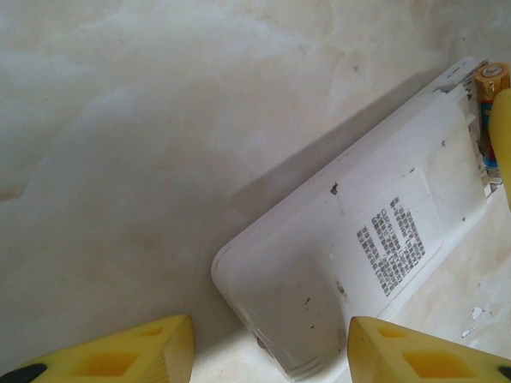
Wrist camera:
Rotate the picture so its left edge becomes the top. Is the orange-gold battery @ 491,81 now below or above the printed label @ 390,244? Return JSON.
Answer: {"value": "below"}
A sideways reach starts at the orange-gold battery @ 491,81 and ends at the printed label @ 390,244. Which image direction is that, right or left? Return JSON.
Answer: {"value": "left"}
